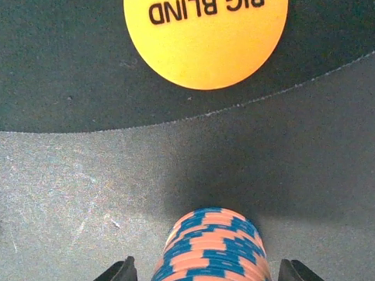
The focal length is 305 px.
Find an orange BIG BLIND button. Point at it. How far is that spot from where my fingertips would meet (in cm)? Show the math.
Where the fingertips would meet: at (208, 275), depth ≈ 9.6 cm
Orange BIG BLIND button: at (203, 22), depth ≈ 9.1 cm
Forward = object depth − fingertip depth = 9.1 − 9.6 = -0.5 cm
Right of the fingertips ≈ -0.1 cm
Down from the fingertips ≈ -7.8 cm
Distance = √(forward² + right² + down²) = √((-0.5)² + (-0.1)² + (-7.8)²) = 7.8 cm
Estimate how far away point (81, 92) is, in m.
0.105
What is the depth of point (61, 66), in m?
0.102
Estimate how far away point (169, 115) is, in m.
0.106
